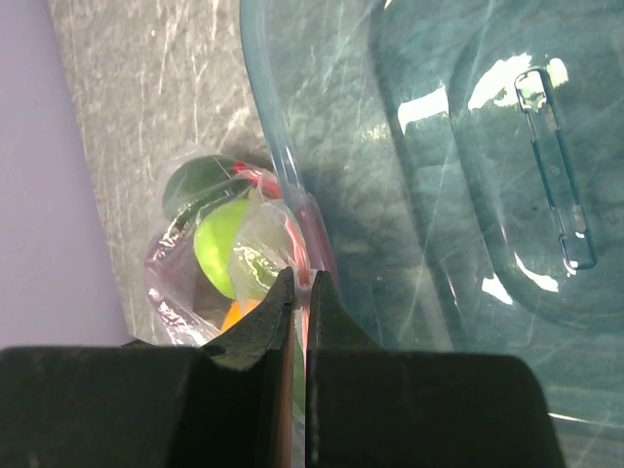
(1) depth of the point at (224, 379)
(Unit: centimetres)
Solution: 4 centimetres
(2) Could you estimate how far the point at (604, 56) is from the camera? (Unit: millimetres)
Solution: 179 millimetres
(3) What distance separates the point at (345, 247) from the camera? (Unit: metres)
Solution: 0.31 metres
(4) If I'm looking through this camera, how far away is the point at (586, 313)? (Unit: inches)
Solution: 8 inches
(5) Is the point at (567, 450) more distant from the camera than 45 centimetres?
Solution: No
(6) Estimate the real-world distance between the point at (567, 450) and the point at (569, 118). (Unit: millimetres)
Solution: 195 millimetres
